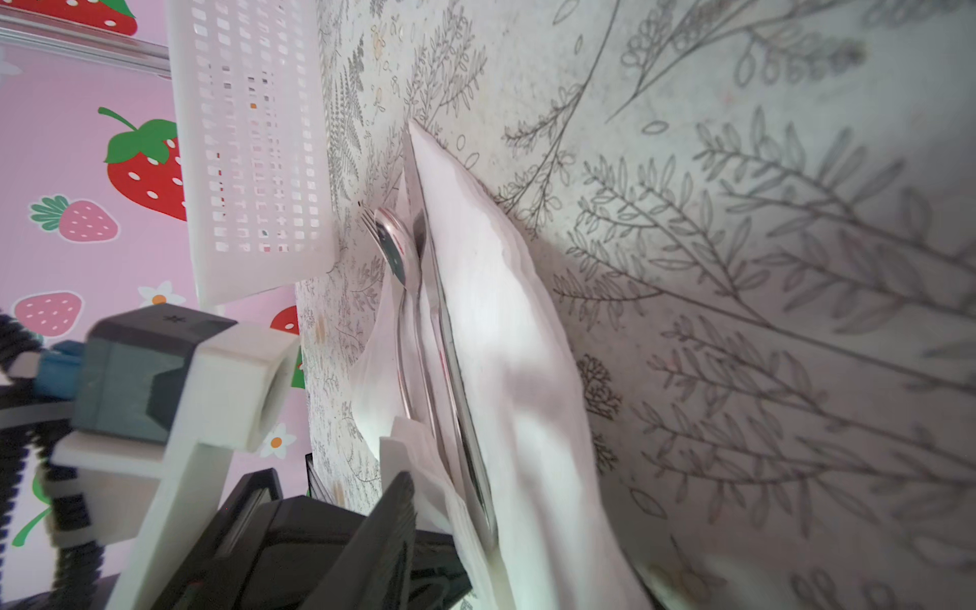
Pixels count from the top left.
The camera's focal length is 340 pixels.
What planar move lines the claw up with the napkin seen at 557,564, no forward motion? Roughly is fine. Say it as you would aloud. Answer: two centimetres right / one centimetre down
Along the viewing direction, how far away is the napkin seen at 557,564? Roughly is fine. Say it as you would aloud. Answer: nine centimetres
